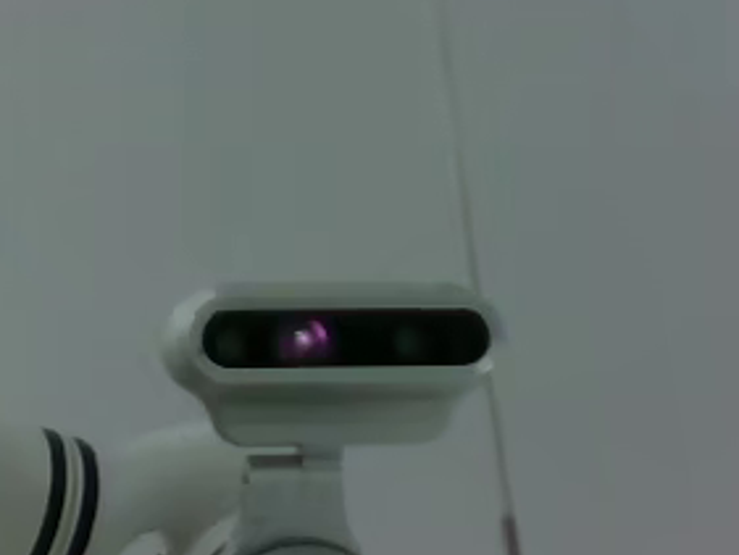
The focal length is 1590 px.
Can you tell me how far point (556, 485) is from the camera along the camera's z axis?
776mm

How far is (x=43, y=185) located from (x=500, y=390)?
0.805 feet

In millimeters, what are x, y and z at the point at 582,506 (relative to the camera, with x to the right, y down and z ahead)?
(102, 110, 776)

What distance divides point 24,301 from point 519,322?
24.2 centimetres

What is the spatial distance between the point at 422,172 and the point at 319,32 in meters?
0.085

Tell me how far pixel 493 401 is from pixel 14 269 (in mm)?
243

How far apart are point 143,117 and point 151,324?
102mm

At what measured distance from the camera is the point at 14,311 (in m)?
0.772

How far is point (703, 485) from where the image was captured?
77.6 cm

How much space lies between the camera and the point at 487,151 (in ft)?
2.556

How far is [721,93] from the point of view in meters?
0.780

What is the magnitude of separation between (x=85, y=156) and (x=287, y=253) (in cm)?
11.1

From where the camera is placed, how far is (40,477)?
50.8 centimetres

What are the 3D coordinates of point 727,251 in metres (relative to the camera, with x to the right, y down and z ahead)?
(0.171, -0.013, 0.779)

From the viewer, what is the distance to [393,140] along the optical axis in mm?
779

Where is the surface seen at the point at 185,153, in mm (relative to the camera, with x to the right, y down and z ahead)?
(-90, -61, 777)

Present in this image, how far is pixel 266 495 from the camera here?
1.574 ft

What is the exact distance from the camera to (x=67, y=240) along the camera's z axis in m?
0.774
